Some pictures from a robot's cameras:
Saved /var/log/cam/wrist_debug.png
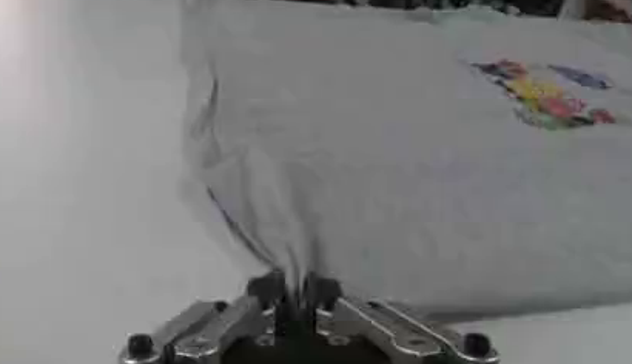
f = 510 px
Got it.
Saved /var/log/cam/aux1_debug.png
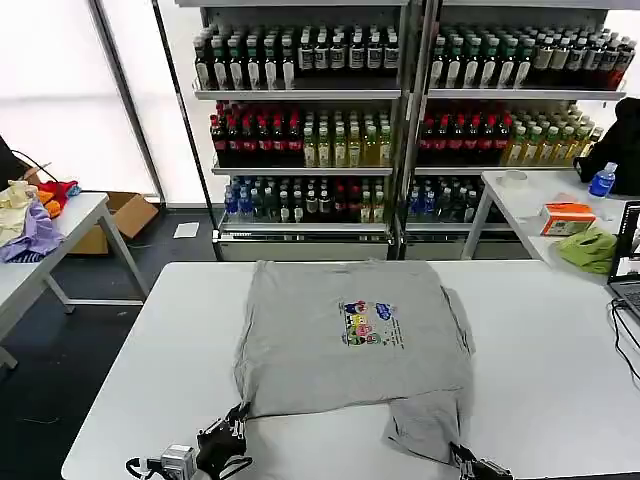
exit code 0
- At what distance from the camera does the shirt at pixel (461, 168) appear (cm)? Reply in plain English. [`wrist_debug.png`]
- 30.6 cm or so.
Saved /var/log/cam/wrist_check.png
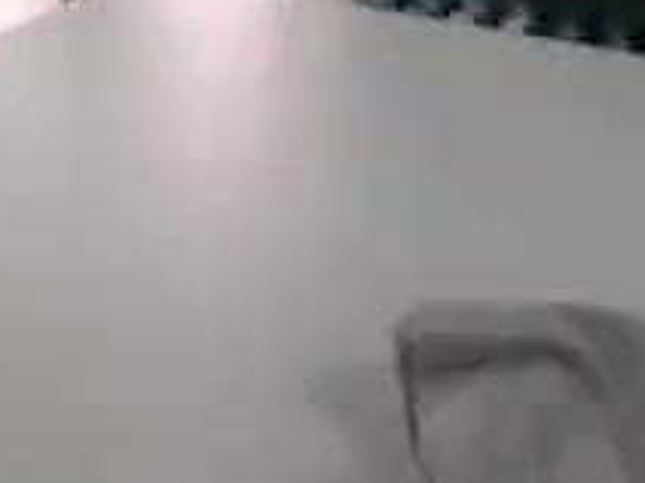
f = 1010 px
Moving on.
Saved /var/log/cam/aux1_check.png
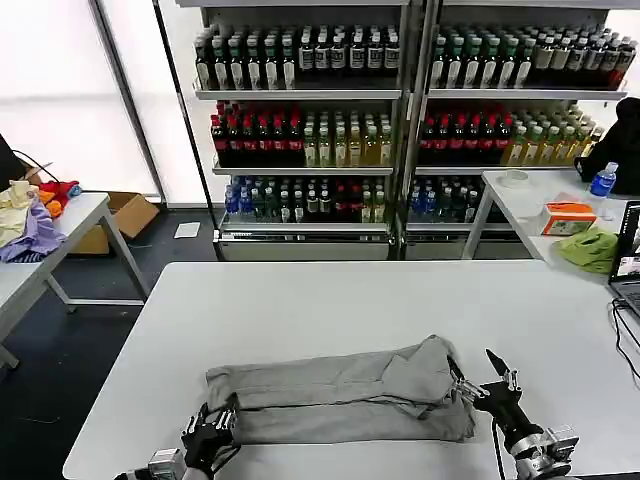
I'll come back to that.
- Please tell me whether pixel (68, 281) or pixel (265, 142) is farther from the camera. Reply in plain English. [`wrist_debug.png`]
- I think pixel (265, 142).
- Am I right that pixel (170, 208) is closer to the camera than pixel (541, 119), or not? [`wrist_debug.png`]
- Yes.
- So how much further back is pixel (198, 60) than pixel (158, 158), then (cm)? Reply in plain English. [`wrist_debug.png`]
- Pixel (198, 60) is 9.6 cm farther back.
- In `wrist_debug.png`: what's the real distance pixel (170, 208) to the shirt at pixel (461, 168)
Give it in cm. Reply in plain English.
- roughly 16.8 cm
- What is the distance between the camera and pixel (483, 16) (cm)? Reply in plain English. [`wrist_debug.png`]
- 53.4 cm, roughly.
